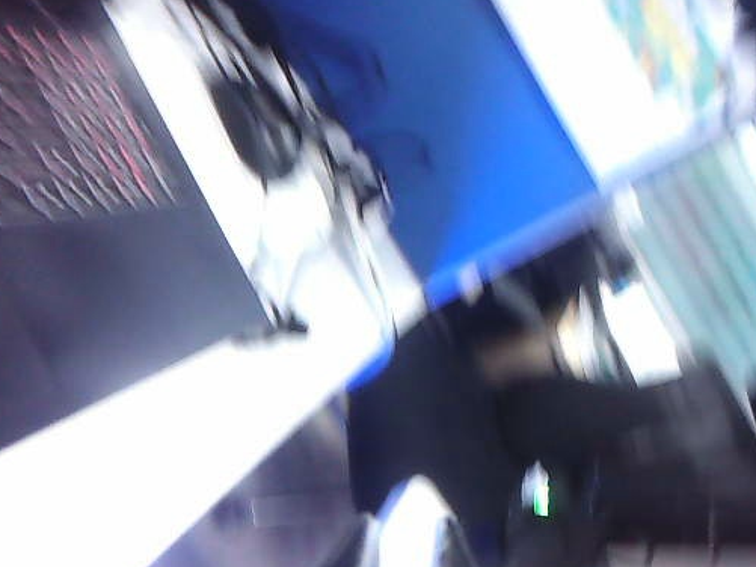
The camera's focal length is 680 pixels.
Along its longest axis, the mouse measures 3.4in.
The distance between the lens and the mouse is 20.2in.
